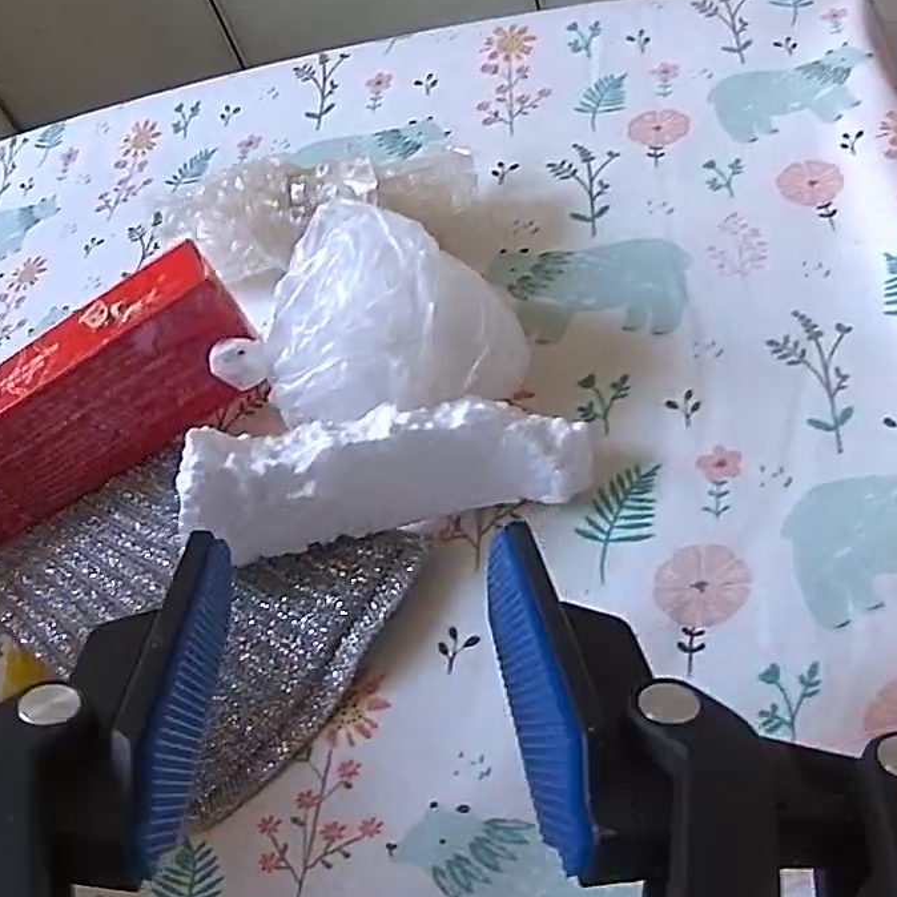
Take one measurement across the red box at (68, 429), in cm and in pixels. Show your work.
Physical size ≈ 4.6 cm
Endpoints: (16, 352), (103, 482)
Apparent size = sqrt((103 - 16)^2 + (482 - 352)^2) = 156 px
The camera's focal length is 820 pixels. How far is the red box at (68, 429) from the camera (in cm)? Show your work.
Distance = focal length * physical size / apparent size = 820 * 4.6 / 156 = 24.2 cm
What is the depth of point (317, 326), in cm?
20.4
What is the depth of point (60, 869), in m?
0.061
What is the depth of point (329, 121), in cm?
33.3
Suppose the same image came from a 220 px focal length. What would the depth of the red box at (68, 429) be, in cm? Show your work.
Distance = focal length * physical size / apparent size = 220 * 4.6 / 156 = 6.5 cm
